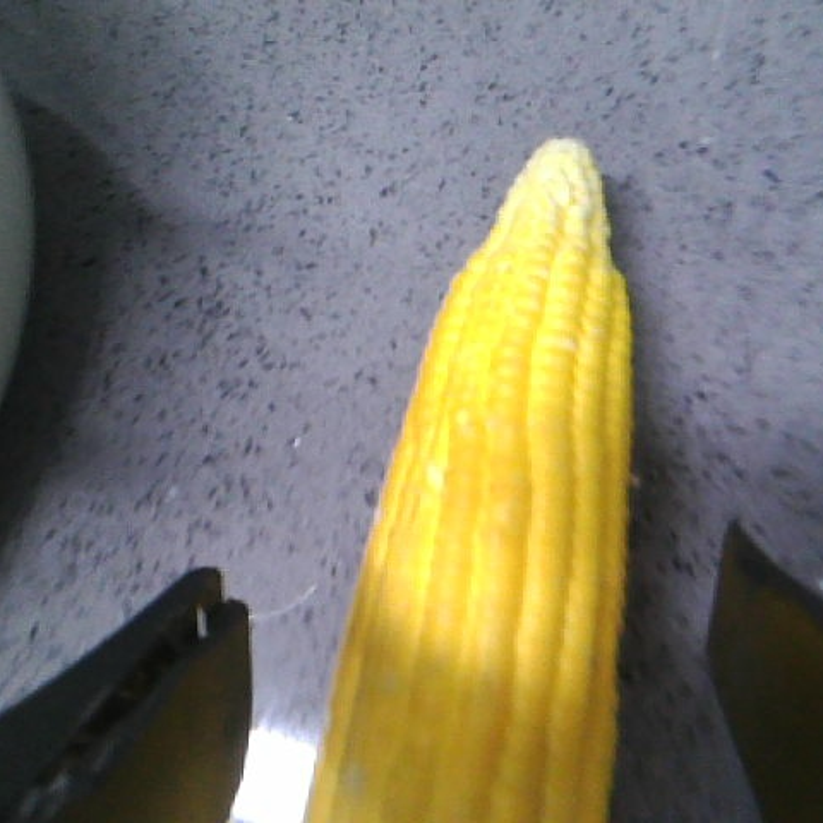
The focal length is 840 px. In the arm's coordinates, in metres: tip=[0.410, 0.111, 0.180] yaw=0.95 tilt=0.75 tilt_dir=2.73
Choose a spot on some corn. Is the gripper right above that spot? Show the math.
Corn: at (508, 515)
Where the gripper would land: (505, 638)
Error right in the image ≈ 0.001 m
Error up in the image ≈ 0.021 m
Image right, in the arm's axes = (cos(yaw), sin(yaw)) = (cos(0.95), sin(0.95)) = (0.582, 0.813)
Image up, in the arm's axes = (-sin(yaw), cos(yaw)) = (-0.813, 0.582)
Move = error right × image right + error up × image up = 0.001 × (0.582, 0.813) + 0.021 × (-0.813, 0.582) = (-0.016, 0.013) m
New position = tip + move = (0.410, 0.111) + (-0.016, 0.013) = (0.394, 0.124) m
Distance to move = √((-0.016)² + 0.013²) = 0.021 m
Lined up (within 0.02 m)? 0.021 ≥ 0.02, so no
